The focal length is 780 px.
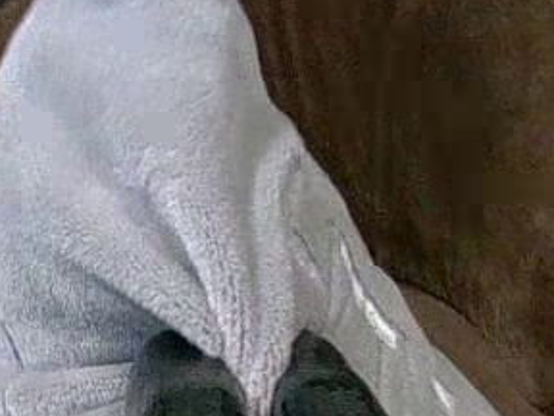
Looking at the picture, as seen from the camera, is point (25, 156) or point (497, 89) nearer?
point (25, 156)

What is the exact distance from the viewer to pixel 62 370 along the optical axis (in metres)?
0.112

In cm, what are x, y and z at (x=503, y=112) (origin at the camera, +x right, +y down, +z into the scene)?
(15.5, -6.5, 58.0)

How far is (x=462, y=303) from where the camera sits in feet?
2.261

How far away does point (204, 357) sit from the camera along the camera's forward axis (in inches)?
3.27

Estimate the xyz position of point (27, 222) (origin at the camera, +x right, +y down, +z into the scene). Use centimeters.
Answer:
(-3.7, 0.2, 11.3)

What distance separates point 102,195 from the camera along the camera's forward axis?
0.104 m

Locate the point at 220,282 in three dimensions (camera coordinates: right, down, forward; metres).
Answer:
(-0.007, 0.009, 0.090)

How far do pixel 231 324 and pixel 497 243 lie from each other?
52.5cm

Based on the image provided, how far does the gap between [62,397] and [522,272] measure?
0.494 metres

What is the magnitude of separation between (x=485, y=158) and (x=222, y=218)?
52.5 cm

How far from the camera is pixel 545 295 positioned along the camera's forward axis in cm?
54.6

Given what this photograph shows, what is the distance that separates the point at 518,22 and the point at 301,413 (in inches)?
22.15

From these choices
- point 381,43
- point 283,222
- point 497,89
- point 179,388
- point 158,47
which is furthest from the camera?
point 381,43

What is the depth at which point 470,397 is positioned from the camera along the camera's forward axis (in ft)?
0.525

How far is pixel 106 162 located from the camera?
10.8 cm

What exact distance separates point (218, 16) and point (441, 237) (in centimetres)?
56.5

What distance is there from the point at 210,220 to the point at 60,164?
0.031 metres

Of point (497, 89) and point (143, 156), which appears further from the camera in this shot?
point (497, 89)

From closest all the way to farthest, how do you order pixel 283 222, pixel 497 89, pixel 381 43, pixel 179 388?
pixel 179 388, pixel 283 222, pixel 497 89, pixel 381 43

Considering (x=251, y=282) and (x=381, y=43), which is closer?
(x=251, y=282)

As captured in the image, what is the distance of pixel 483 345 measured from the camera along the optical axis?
68.6cm

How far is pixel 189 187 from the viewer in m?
0.099
